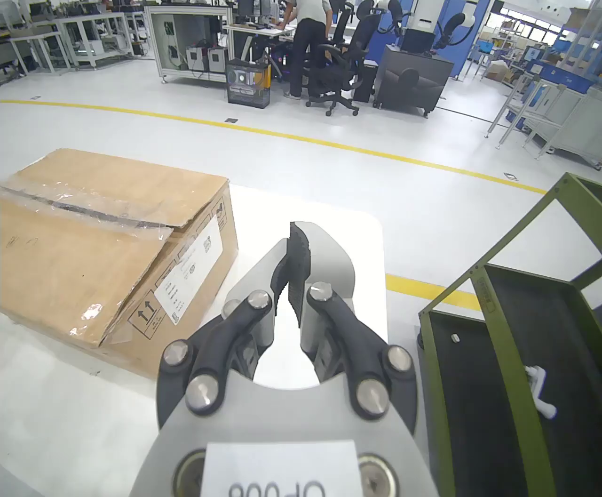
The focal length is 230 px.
Estimate how far from the lens pixel (x=312, y=34) is. In m, please.

2.30

In this photo, does pixel (x=203, y=108) lie less than 1.1 m from the point the shot was taken from? (Y/N)

N

Estimate the distance from the camera to pixel (x=135, y=91). In m, please.

2.71

